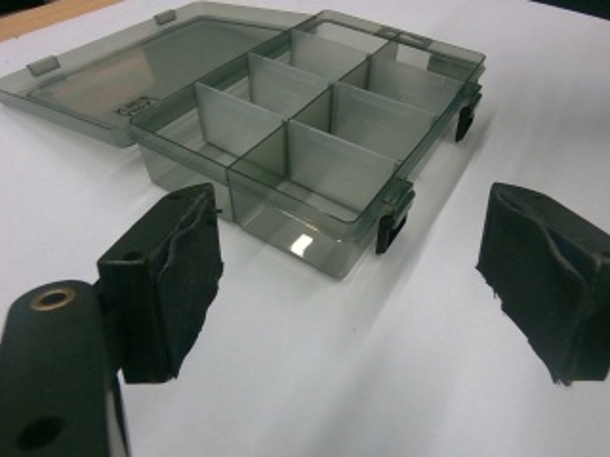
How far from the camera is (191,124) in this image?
0.250 m

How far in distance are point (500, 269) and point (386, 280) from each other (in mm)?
102

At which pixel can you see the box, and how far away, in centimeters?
[302,134], 21.4 centimeters

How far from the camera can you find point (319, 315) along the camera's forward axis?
0.605ft

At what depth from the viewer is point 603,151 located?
0.279 metres

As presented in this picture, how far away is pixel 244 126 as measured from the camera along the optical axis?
0.237 m

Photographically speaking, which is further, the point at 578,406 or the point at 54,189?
the point at 54,189

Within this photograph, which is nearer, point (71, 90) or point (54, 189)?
point (54, 189)

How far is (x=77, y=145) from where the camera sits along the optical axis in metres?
0.261

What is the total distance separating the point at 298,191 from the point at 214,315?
8.8cm

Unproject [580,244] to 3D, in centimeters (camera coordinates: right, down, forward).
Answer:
(5.1, 0.3, 7.4)

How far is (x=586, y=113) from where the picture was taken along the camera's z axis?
315 millimetres

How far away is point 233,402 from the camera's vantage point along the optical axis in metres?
0.157

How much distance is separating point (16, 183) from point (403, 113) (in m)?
0.220

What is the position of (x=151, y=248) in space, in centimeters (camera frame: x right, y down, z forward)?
(-2.8, 0.4, 7.7)

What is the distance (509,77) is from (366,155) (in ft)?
0.766

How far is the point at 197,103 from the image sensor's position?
0.245 m

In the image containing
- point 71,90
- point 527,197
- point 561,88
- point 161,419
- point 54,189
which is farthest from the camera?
point 561,88
